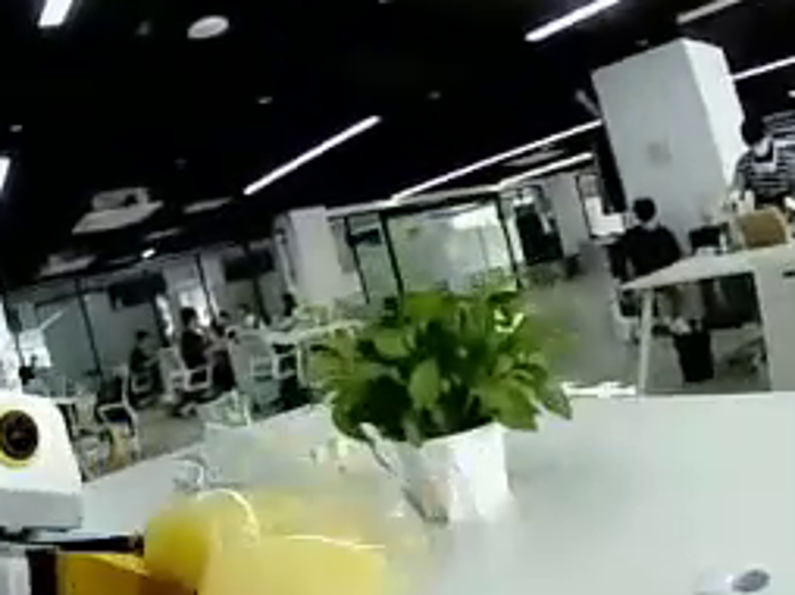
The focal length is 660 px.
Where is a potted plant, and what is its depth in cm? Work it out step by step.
Pixel: (442, 371)
Opposite edges: (385, 455), (526, 313)
Size in the image = sqrt((526 - 385)**2 + (455 - 313)**2) = 200 px
Physical size ~ 27.3 cm
Depth = focal length * physical size / size in the image = 660 * 27.3 / 200 = 90.1 cm
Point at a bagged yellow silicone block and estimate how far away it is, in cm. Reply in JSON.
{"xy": [305, 574], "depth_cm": 13.3}
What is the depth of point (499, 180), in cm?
546.3
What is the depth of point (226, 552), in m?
0.135
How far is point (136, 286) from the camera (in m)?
5.664
